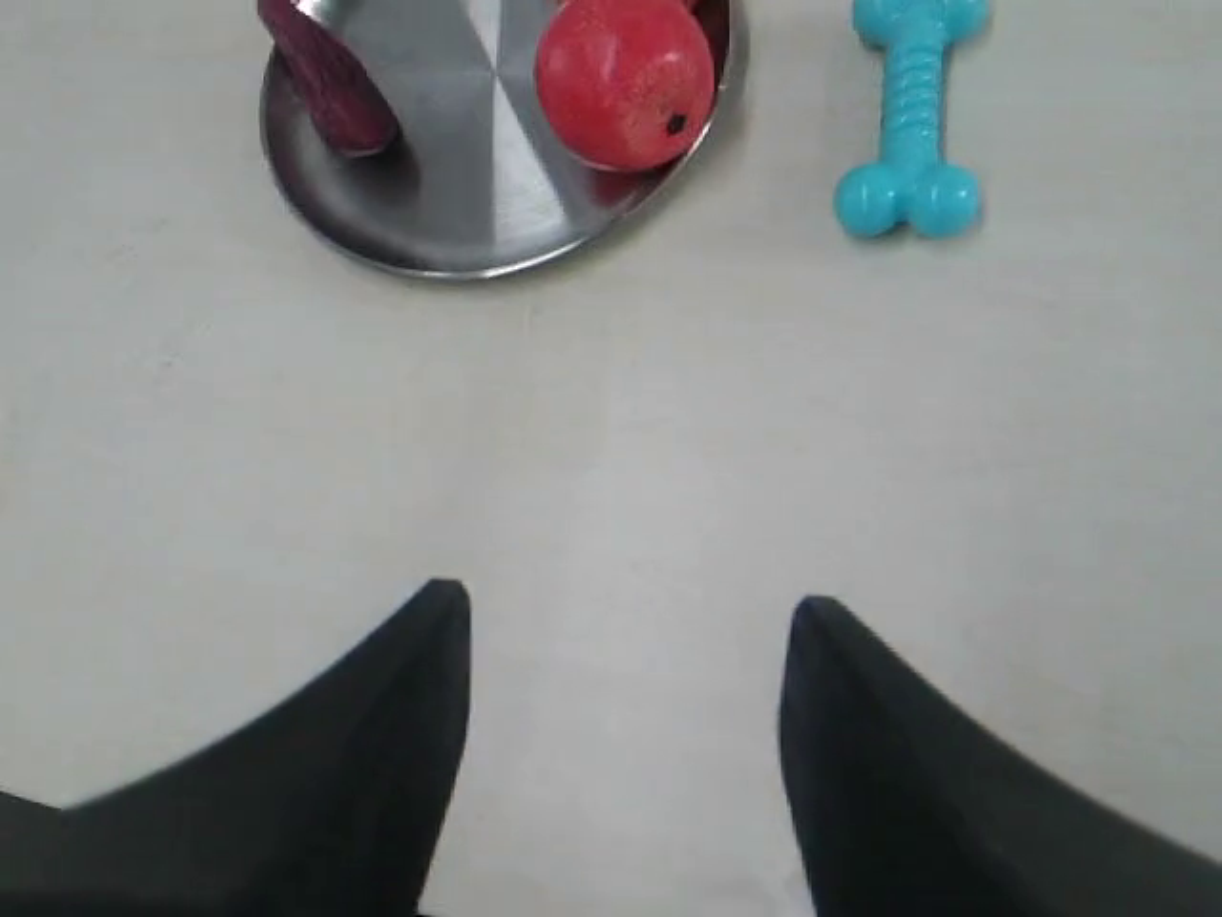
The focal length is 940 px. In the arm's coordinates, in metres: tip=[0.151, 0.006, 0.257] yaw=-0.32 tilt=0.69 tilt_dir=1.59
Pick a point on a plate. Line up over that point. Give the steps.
Plate: at (461, 213)
Going straight down, the gripper lands at: (775, 696)
Gap right in the image ≈ -0.151 m
Gap up in the image ≈ 0.233 m
Image right, in the arm's axes = (cos(yaw), sin(yaw)) = (cos(-0.32), sin(-0.32)) = (0.949, -0.315)
Image up, in the arm's axes = (-sin(yaw), cos(yaw)) = (0.315, 0.949)
Move = gap right · image right + gap up · image up = -0.151 · (0.949, -0.315) + 0.233 · (0.315, 0.949) = (-0.070, 0.269) m
New position = tip + move = (0.151, 0.006) + (-0.070, 0.269) = (0.081, 0.275) m
Length of the move = √((-0.070)² + 0.269²) = 0.278 m
Lined up already (within 0.02 m)? 0.278 ≥ 0.02, so no
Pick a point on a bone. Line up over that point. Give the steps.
Bone: at (915, 115)
Going straight down, the gripper lands at: (775, 696)
Gap right in the image ≈ 0.069 m
Gap up in the image ≈ 0.246 m
Image right, in the arm's axes = (cos(yaw), sin(yaw)) = (cos(-0.32), sin(-0.32)) = (0.949, -0.315)
Image up, in the arm's axes = (-sin(yaw), cos(yaw)) = (0.315, 0.949)
Move = gap right · image right + gap up · image up = 0.069 · (0.949, -0.315) + 0.246 · (0.315, 0.949) = (0.143, 0.212) m
New position = tip + move = (0.151, 0.006) + (0.143, 0.212) = (0.294, 0.218) m
Length of the move = √(0.143² + 0.212²) = 0.256 m
Lined up already (within 0.02 m)? 0.256 ≥ 0.02, so no
